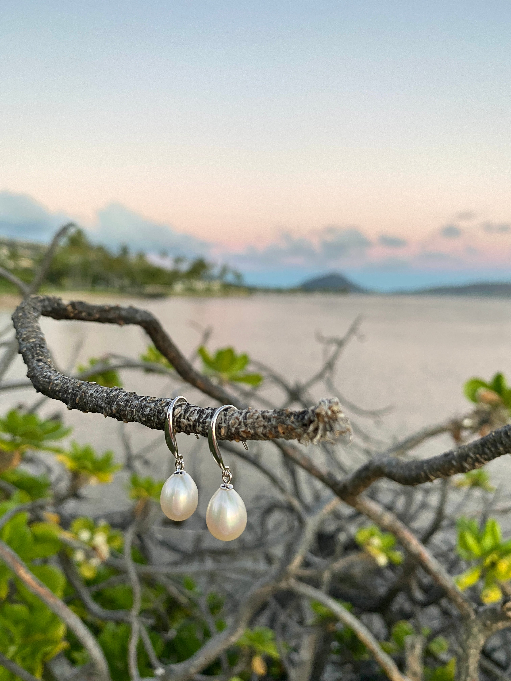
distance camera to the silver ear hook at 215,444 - 10.5 cm
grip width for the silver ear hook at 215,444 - 0.8 cm
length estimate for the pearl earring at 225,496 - 3.3 cm
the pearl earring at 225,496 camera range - 13.2 cm
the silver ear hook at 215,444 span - 1.6 cm
